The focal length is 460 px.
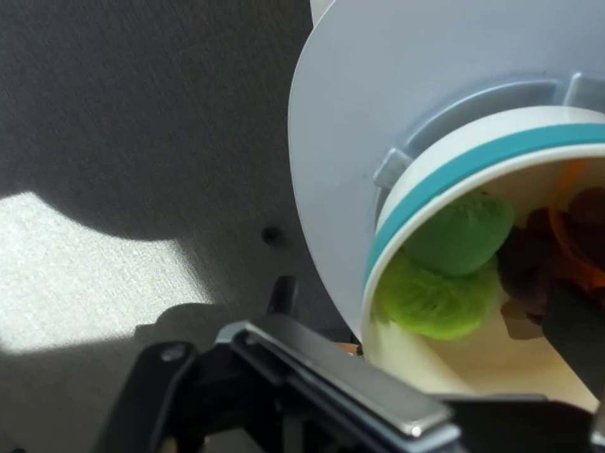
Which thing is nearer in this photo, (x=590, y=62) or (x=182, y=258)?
(x=590, y=62)

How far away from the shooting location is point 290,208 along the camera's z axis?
5.296 feet

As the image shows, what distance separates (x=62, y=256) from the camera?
193.0 centimetres

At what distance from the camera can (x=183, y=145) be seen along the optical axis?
158.6 cm

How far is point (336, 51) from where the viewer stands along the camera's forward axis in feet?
0.618

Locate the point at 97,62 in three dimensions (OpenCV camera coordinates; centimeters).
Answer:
(-64.1, -51.6, 151.0)

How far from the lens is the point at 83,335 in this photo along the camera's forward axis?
2141 mm

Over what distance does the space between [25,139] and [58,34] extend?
1.364ft

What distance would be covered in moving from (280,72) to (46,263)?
1290mm

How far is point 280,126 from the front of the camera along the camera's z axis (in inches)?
58.28

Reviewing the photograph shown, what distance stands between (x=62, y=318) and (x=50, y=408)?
668mm

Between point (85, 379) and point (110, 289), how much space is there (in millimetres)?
620

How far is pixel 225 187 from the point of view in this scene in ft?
5.338

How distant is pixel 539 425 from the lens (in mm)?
83

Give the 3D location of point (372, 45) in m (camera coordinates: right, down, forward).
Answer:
(0.028, -0.073, 0.184)

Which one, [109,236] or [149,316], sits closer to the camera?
[109,236]

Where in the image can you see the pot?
(561,133)

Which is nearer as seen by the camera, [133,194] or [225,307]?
[133,194]
